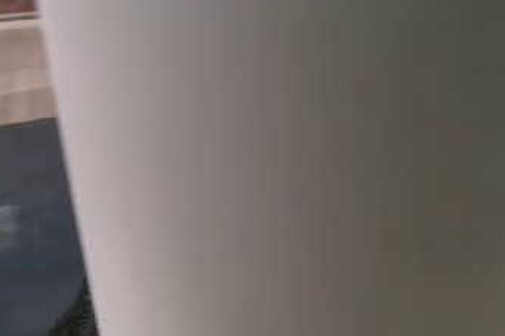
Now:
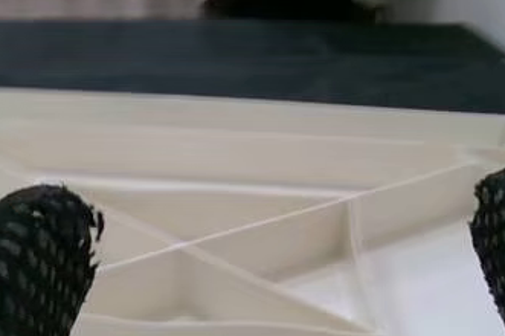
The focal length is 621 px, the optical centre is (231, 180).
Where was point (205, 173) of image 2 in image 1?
hidden
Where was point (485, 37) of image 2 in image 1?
out of view
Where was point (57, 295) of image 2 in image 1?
on the gripper
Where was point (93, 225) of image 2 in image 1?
on the gripper
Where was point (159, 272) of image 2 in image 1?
out of view
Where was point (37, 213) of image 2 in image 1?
on the gripper
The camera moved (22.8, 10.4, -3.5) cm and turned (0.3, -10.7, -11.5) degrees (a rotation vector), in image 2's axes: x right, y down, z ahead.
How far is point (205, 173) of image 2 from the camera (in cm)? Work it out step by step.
In image 1: hidden, so can't triangulate
Depth by eye ≈ 36.7 cm
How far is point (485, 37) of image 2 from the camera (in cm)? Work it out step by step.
In image 1: out of view, so can't triangulate
Depth by eye ≈ 70.2 cm
